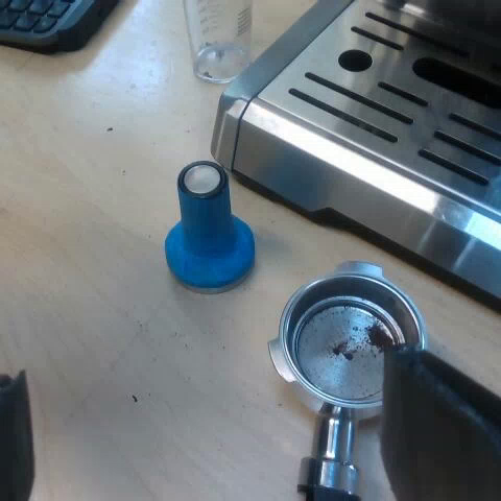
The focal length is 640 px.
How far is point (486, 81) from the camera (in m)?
0.348
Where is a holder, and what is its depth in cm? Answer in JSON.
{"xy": [352, 338], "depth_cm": 28.4}
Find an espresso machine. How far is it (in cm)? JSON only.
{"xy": [394, 115], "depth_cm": 34.3}
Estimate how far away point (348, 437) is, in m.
0.272
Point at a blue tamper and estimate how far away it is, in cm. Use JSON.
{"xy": [208, 235], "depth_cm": 32.9}
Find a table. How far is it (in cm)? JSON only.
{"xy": [58, 312], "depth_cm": 35.6}
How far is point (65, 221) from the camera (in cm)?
39.0
